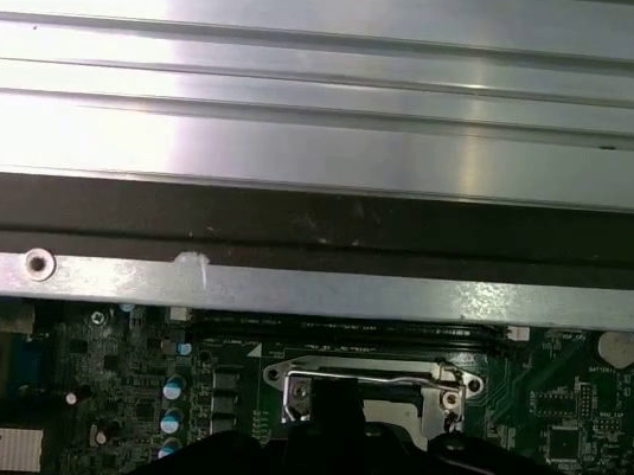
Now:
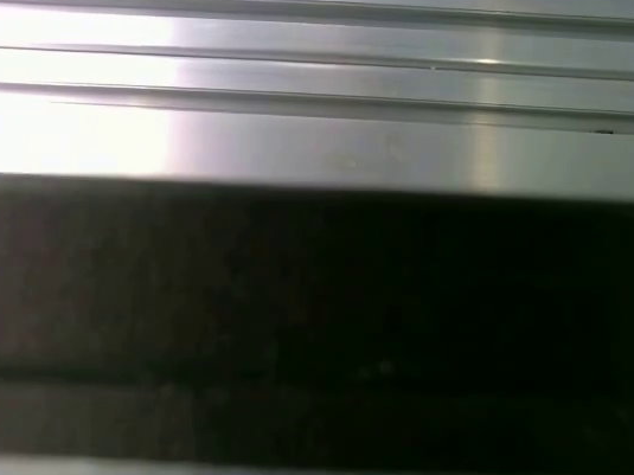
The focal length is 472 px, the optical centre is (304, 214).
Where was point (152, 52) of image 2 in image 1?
[254, 76]
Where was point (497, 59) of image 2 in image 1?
[526, 90]
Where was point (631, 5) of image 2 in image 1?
[631, 50]
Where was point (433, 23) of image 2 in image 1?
[477, 60]
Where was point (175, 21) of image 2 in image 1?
[274, 52]
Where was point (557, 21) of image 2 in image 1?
[574, 62]
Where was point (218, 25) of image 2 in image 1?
[308, 56]
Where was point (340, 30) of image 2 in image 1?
[405, 63]
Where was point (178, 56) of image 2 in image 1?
[275, 80]
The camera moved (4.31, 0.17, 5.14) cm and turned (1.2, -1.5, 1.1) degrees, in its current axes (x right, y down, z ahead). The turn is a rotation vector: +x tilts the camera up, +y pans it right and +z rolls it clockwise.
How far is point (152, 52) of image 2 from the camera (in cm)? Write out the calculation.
Match in image 1: (254, 76)
Lens distortion: small
Without the rotation = (254, 76) rotated by (-1.2, 1.5, -1.1) degrees = (264, 88)
Disparity in x = 264 - 152 = 112 px
Pixels from centre = 264 - 304 = -40 px
Depth = (focal length * move right - pixels from centre * move ahead) / disparity = (472 * 4.31 - (-40) * 5.14) / 112 = (2034.32 - (-205.6)) / 112 = 2239.92 / 112 = 20.0 cm
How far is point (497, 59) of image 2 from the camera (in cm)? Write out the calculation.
Match in image 1: (526, 90)
Lens distortion: small
Without the rotation = (526, 90) rotated by (-1.2, 1.5, -1.1) degrees = (538, 95)
Disparity in x = 538 - 497 = 41 px
Pixels from centre = 538 - 304 = 234 px
Depth = (focal length * move right - pixels from centre * move ahead) / disparity = (472 * 4.31 - 234 * 5.14) / 41 = (2034.32 - 1202.76) / 41 = 831.56 / 41 = 20.3 cm
